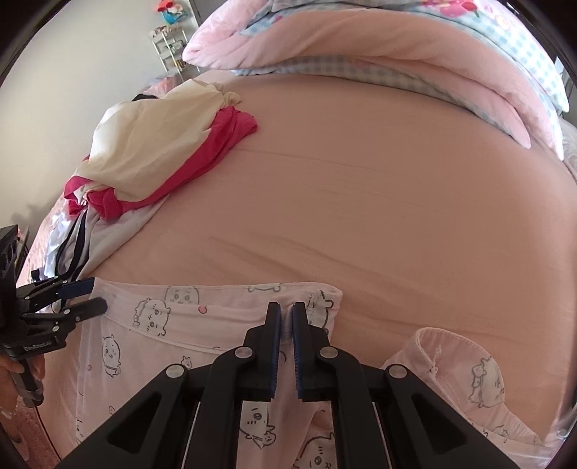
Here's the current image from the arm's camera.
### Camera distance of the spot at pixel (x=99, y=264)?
Approx. 0.235 meters

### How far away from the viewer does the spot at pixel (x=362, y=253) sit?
Approx. 0.178 meters

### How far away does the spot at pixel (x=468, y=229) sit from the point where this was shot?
Approx. 0.165 meters

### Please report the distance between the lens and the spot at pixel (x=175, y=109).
Approx. 0.256 meters

